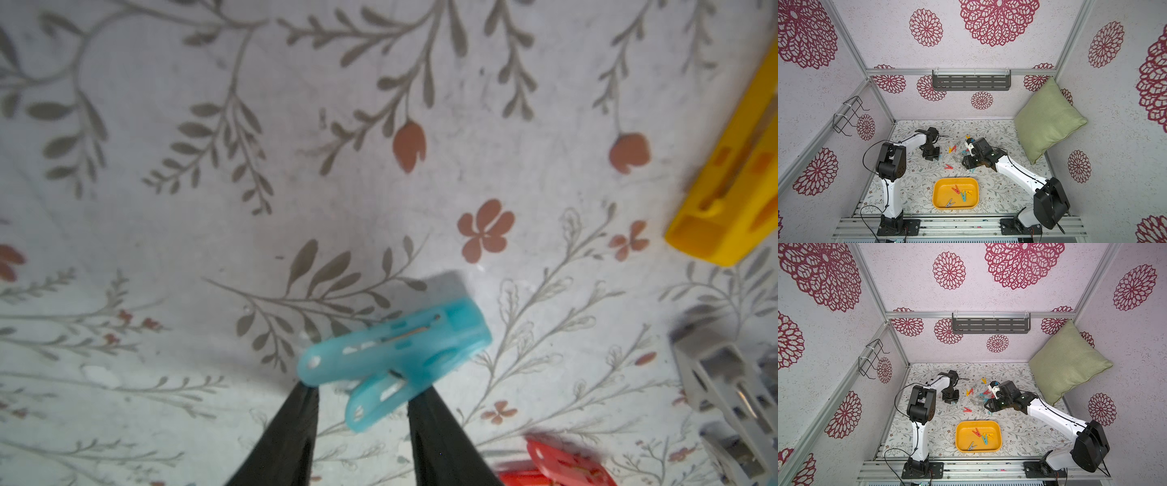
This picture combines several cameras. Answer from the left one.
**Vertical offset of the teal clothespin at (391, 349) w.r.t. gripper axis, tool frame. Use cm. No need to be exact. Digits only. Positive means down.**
-2

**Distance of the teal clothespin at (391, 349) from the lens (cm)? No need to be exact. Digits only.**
8

